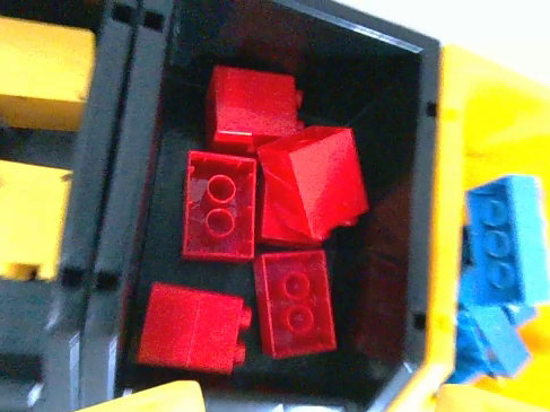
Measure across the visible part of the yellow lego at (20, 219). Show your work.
True size ≈ 4.5 cm
Edges: (12, 277), (29, 163)
Size in the image = √((29 − 12)² + (277 − 163)²) = 115 px
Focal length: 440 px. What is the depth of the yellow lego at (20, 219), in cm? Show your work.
Distance from the camera = focal length × true size / size in the image = 440 × 4.5 / 115 = 17.2 cm
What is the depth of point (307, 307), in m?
0.21
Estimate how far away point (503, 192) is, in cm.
22.0
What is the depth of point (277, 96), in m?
0.21
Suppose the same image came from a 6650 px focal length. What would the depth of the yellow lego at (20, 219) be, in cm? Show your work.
Distance from the camera = focal length × true size / size in the image = 6650 × 4.5 / 115 = 260.2 cm
